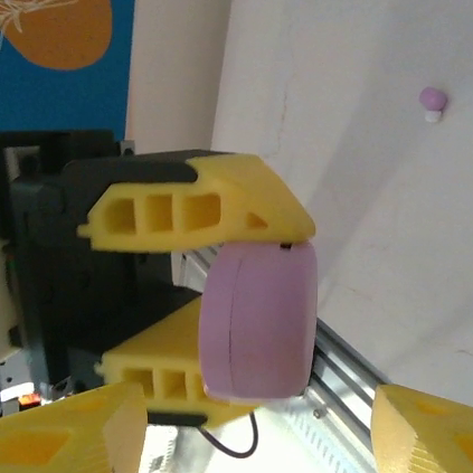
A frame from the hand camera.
Where would the lilac earbud be in the camera's coordinate system (x right, y down, z forward)? Give x, y, z in m.
[0.139, -0.115, 0.339]
